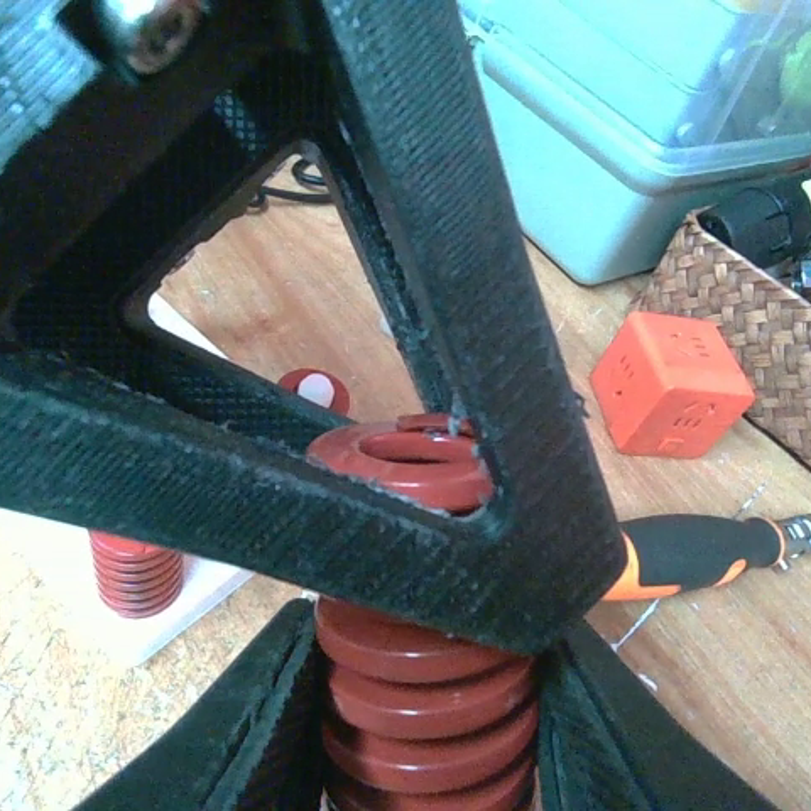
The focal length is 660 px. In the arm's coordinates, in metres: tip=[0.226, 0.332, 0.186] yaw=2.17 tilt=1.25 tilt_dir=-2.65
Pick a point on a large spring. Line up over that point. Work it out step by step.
Large spring: at (433, 717)
Where the gripper would land: (431, 628)
Error right in the picture ≈ -0.004 m
Error up in the picture ≈ -0.016 m
Picture right, in the arm's axes = (cos(yaw), sin(yaw)) = (cos(2.17), sin(2.17)) = (-0.564, 0.826)
Picture up, in the arm's axes = (-sin(yaw), cos(yaw)) = (-0.826, -0.564)
Move = error right × picture right + error up × picture up = -0.004 × (-0.564, 0.826) + (-0.016) × (-0.826, -0.564) = (0.015, 0.006) m
Target = tip + move = (0.226, 0.332) + (0.015, 0.006) = (0.241, 0.338) m
Distance to move = √(0.015² + 0.006²) = 0.016 m
Lined up before the move (within 0.02 m)? 0.016 < 0.02, so yes
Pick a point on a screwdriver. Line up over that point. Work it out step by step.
Screwdriver: at (676, 553)
Where the gripper would land: (431, 628)
Error right in the picture ≈ 0.154 m
Error up in the picture ≈ 0.115 m
Picture right, in the arm's axes = (cos(yaw), sin(yaw)) = (cos(2.17), sin(2.17)) = (-0.564, 0.826)
Picture up, in the arm's axes = (-sin(yaw), cos(yaw)) = (-0.826, -0.564)
Move = error right × picture right + error up × picture up = 0.154 × (-0.564, 0.826) + 0.115 × (-0.826, -0.564) = (-0.182, 0.062) m
Target = tip + move = (0.226, 0.332) + (-0.182, 0.062) = (0.044, 0.394) m
Distance to move = √((-0.182)² + 0.062²) = 0.192 m
Lined up before the move (within 0.02 m)? 0.192 ≥ 0.02, so no
